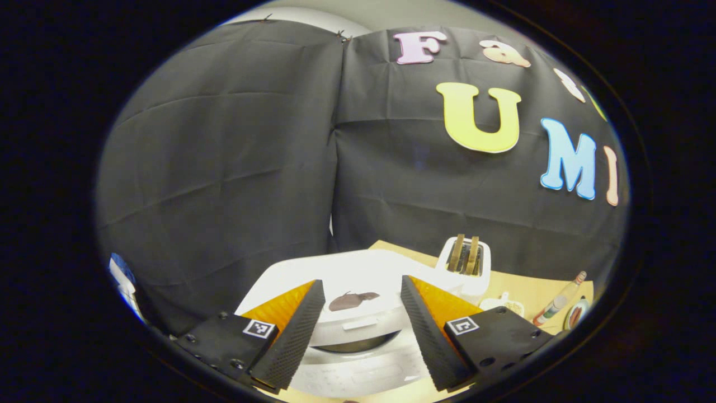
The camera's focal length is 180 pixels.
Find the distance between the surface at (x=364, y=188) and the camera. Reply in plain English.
The estimated depth of the surface at (x=364, y=188) from the camera is 73.1 centimetres.

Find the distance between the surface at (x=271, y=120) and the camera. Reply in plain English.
The estimated depth of the surface at (x=271, y=120) from the camera is 48.5 centimetres.

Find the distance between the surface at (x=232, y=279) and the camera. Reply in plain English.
The estimated depth of the surface at (x=232, y=279) from the camera is 47.4 centimetres.

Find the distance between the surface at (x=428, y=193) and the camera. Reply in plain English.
The estimated depth of the surface at (x=428, y=193) from the camera is 58.4 centimetres.

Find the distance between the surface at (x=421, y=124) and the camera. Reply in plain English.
The estimated depth of the surface at (x=421, y=124) from the camera is 54.1 centimetres.

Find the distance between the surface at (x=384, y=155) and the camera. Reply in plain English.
The estimated depth of the surface at (x=384, y=155) from the camera is 65.0 centimetres.

